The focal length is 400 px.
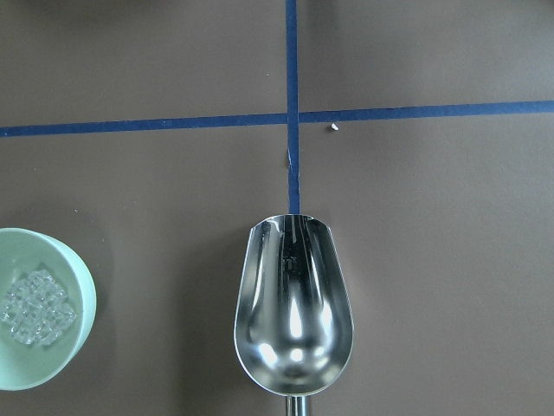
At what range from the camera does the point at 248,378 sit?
36.9 centimetres

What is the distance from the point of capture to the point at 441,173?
14.03 inches

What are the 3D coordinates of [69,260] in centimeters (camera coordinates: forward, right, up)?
(35.6, -18.6, -4.8)

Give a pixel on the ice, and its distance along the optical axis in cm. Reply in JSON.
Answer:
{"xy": [35, 308], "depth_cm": 38.2}

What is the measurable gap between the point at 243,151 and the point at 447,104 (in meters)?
0.188

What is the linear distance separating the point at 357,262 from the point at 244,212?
11.3 centimetres

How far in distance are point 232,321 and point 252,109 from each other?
19.9 cm

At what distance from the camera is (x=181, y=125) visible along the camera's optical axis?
382mm

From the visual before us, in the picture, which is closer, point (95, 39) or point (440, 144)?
point (440, 144)

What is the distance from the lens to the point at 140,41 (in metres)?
0.388

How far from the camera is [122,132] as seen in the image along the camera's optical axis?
388mm

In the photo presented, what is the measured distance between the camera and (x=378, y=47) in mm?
365

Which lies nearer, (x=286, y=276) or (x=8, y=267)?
(x=286, y=276)

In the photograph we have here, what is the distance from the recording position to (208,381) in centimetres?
37.2

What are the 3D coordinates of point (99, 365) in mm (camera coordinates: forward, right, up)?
(384, -172, -152)

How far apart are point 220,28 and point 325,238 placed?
0.222 metres

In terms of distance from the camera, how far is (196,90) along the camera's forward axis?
0.381 meters
